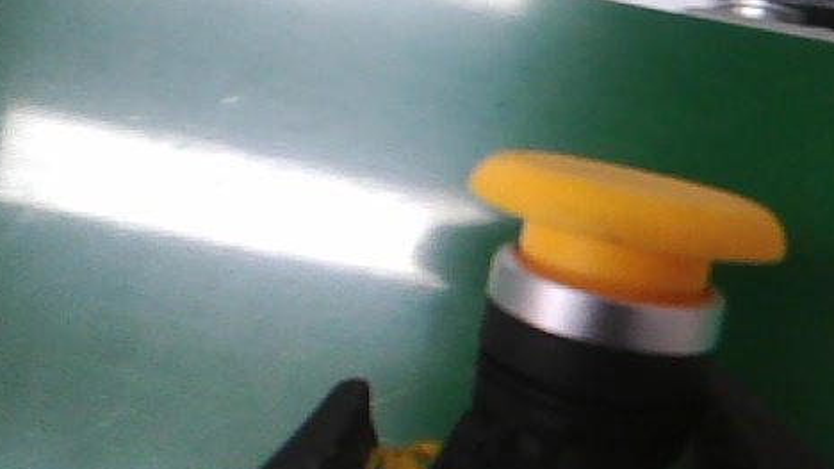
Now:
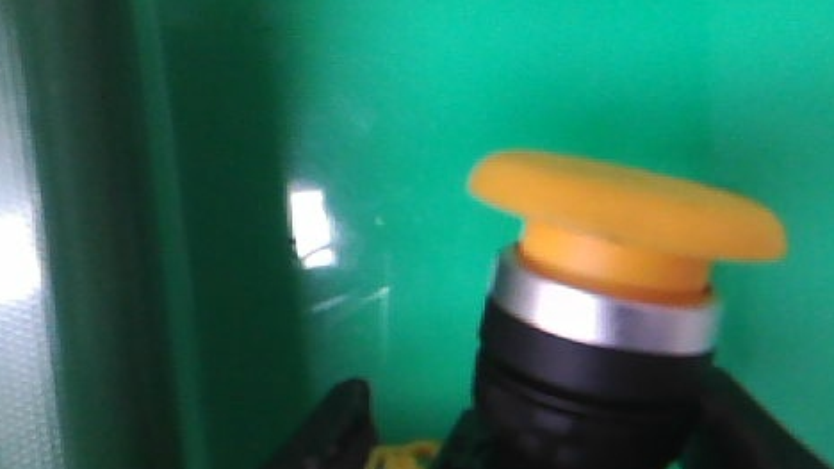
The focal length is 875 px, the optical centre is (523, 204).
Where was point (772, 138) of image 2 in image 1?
out of view
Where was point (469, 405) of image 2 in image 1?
on the gripper
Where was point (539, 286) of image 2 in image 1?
moved
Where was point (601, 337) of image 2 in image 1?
moved
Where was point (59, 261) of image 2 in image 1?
out of view
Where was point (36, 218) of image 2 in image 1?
out of view
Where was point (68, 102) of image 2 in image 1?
out of view
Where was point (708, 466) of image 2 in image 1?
on the gripper
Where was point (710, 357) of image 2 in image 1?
on the gripper
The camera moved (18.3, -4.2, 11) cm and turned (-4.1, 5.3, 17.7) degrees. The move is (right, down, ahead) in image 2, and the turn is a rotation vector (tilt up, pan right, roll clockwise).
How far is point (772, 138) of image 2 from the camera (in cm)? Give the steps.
Same point in image 1: out of view, so can't triangulate
Estimated depth ~ 19.7 cm
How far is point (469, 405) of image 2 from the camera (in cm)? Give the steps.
Same point in image 1: it moves with the camera, so can't triangulate
Estimated depth ~ 10.4 cm
